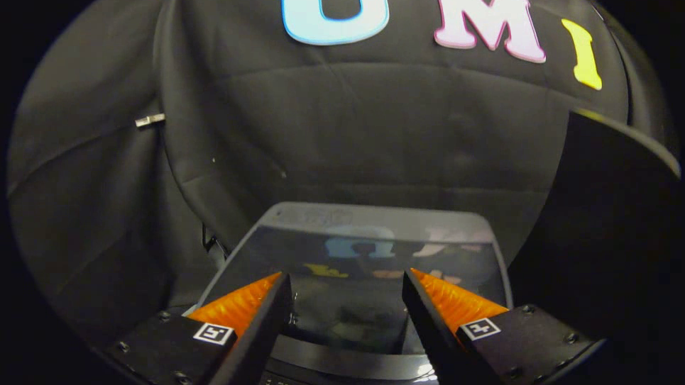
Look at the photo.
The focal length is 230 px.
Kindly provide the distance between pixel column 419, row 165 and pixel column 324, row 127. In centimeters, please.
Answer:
The distance from pixel column 419, row 165 to pixel column 324, row 127 is 28.2 cm.
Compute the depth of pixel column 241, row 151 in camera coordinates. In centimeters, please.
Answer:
In camera coordinates, pixel column 241, row 151 has a depth of 66.0 cm.
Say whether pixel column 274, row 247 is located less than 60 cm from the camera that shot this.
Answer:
Yes.
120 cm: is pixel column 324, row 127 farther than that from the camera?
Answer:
No.
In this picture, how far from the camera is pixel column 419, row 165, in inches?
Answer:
From where the picture was taken, pixel column 419, row 165 is about 23.7 in away.
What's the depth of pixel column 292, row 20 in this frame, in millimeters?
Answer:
The z-distance from the camera to pixel column 292, row 20 is 424 mm.
